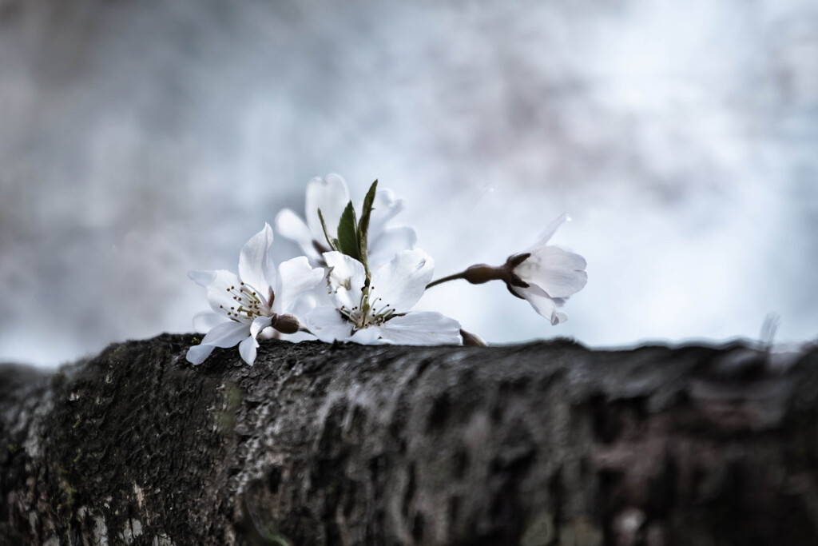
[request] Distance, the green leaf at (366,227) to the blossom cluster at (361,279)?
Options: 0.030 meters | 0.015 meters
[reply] 0.015 meters
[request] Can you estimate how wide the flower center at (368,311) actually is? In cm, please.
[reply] 1.1 centimeters
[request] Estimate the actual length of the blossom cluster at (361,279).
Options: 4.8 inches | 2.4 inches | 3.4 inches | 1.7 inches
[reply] 3.4 inches
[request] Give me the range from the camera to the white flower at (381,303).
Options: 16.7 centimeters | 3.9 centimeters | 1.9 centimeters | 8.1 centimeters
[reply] 16.7 centimeters
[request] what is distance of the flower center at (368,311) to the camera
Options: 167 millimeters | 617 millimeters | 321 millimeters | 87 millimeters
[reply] 167 millimeters
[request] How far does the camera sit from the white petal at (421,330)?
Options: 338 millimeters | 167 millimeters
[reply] 167 millimeters
